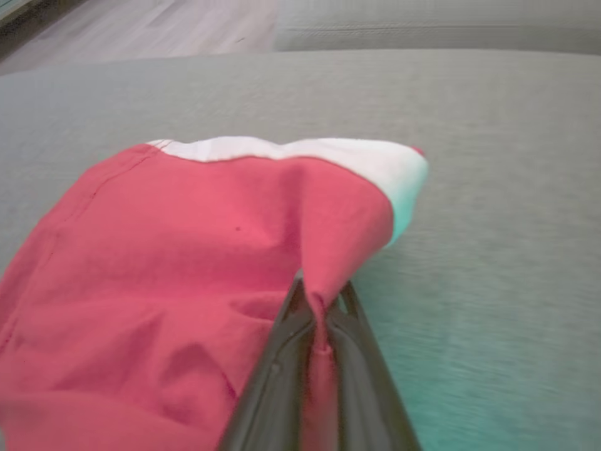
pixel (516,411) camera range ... 10.0 centimeters
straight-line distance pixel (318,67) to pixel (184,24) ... 154.3 centimeters
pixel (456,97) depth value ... 21.0 centimeters
